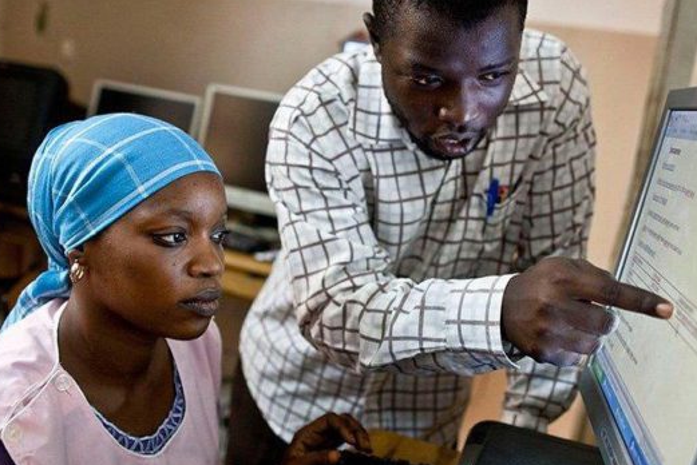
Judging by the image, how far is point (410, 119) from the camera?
2.98 feet

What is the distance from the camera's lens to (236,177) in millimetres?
2827

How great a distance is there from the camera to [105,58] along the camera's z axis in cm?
344

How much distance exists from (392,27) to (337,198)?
0.23 metres

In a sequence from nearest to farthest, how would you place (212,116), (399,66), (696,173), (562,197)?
(696,173), (399,66), (562,197), (212,116)

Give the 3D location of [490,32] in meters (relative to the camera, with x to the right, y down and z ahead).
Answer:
(0.15, -0.21, 0.81)

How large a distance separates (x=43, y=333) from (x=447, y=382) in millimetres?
679

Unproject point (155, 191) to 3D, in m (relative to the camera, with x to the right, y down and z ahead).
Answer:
(-0.21, -0.04, 0.80)

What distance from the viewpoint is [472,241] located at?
3.66 feet

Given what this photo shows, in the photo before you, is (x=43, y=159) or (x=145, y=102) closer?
(x=43, y=159)

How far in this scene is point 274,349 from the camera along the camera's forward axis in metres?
1.23

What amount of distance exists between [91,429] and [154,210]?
24cm

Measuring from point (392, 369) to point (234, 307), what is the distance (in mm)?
2319

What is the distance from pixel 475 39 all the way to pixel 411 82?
0.09 metres

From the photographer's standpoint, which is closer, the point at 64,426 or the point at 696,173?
the point at 696,173

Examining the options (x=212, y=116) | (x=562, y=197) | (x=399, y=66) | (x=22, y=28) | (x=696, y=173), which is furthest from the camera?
(x=22, y=28)

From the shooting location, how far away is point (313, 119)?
101cm

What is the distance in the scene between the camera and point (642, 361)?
0.63m

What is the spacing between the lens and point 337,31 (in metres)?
2.97

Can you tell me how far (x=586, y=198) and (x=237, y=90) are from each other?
1898 millimetres

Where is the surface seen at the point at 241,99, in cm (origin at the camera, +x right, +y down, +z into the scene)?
(-40, -50, 282)

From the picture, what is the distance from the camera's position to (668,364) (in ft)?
1.84

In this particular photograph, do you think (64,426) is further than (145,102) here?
No
